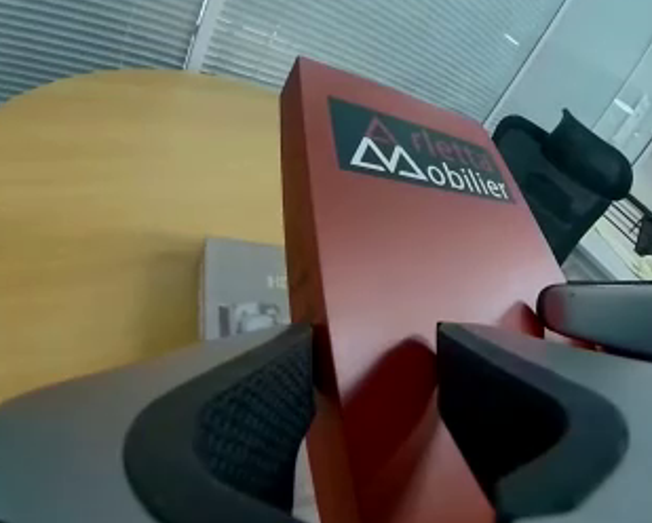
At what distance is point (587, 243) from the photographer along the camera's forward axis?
1.06 metres

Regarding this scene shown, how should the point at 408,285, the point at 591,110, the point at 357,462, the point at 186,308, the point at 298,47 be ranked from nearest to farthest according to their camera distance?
1. the point at 357,462
2. the point at 408,285
3. the point at 186,308
4. the point at 298,47
5. the point at 591,110

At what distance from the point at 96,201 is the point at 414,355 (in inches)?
14.38

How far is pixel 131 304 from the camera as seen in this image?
27.7cm

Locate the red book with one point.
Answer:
(389,245)

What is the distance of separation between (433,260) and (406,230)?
0.02m

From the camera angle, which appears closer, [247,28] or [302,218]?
[302,218]

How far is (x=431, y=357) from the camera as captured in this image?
112 millimetres

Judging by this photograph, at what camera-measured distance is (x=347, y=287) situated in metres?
0.11

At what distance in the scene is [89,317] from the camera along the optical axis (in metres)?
0.25

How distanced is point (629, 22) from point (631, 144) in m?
1.67

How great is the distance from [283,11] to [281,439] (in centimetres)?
82.5

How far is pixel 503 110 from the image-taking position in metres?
1.11

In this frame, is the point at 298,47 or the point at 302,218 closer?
the point at 302,218

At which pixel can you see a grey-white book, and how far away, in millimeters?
[239, 289], 288 millimeters

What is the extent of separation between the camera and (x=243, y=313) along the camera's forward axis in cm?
27.4

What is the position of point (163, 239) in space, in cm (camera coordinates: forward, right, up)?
(33.5, -17.4, 1.8)

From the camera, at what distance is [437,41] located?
2.556 feet

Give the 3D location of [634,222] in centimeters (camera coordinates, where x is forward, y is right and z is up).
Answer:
(274.4, 355.9, 22.6)
